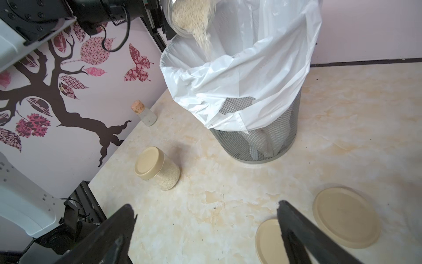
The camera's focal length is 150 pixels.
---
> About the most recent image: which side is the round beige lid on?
right
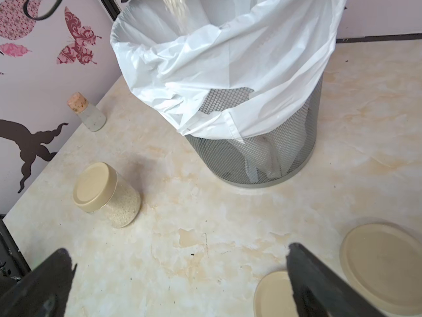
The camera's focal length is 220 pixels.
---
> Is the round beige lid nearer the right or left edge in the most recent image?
right
